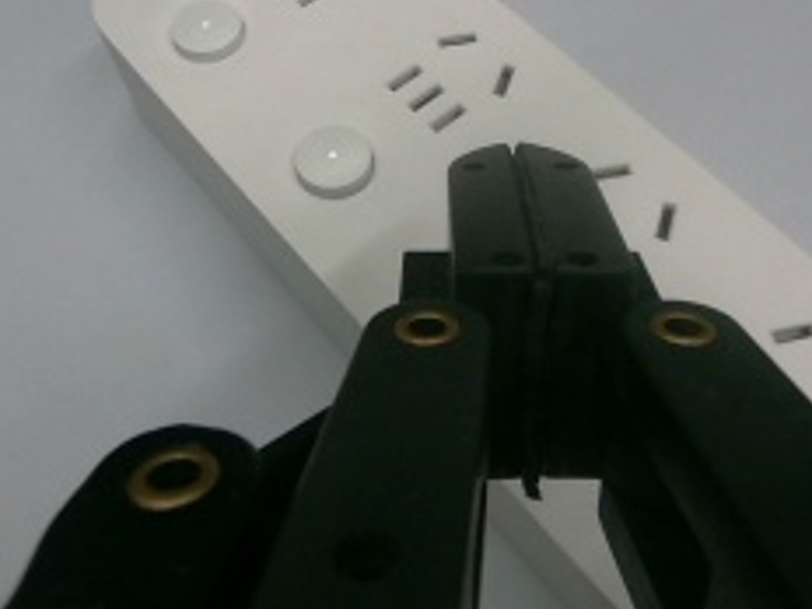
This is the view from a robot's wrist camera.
[request] i wonder if the round button at (330, 155) is wider than 25 millimetres
Return a boolean.
[reply] False
